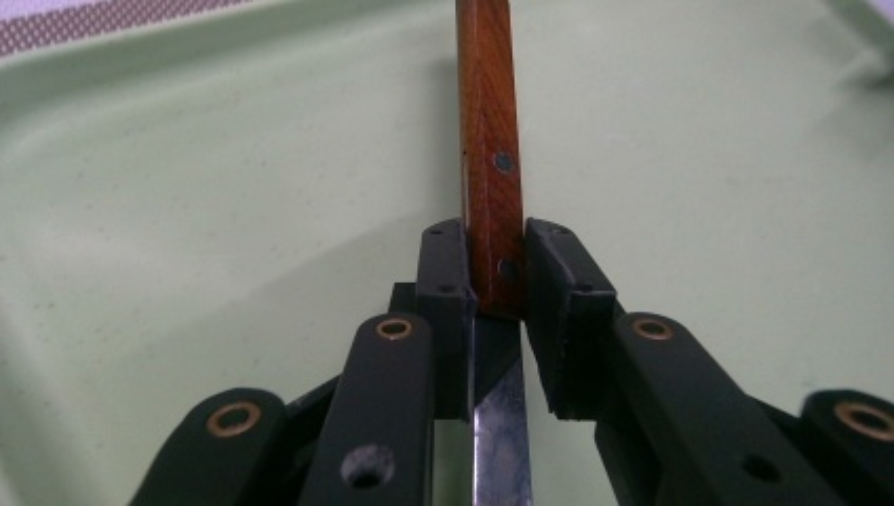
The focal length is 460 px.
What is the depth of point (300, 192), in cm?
11.7
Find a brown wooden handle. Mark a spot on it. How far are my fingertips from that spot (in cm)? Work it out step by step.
Where the fingertips would meet: pixel (487, 261), depth ≈ 11.2 cm
Brown wooden handle: pixel (488, 133), depth ≈ 10.5 cm
Forward = object depth - fingertip depth = 10.5 - 11.2 = -0.7 cm
Right of the fingertips ≈ 0.0 cm
Down from the fingertips ≈ -2.9 cm
Straight-line distance = √(forward² + right² + down²) = √((-0.7)² + 0.0² + (-2.9)²) = 3.0 cm
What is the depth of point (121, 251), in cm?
9.9
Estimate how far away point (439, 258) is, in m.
0.089
